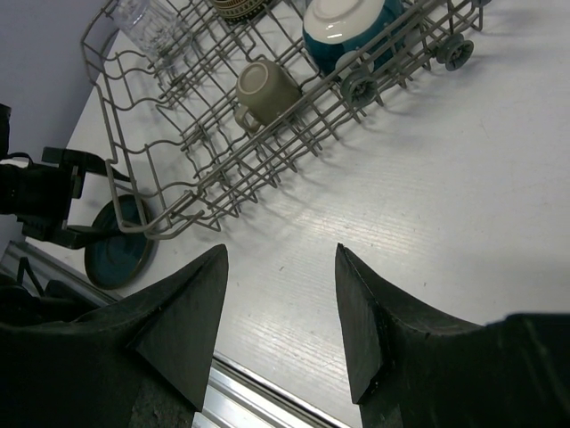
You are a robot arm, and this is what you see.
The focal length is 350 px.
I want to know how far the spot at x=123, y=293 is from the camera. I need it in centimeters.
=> 48cm
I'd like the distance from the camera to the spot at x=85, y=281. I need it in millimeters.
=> 532mm
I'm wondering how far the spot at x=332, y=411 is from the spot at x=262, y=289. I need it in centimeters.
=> 14cm
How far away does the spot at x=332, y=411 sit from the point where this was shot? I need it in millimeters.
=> 310mm
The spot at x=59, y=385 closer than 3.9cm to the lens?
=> no
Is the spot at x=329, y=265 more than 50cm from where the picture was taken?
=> no
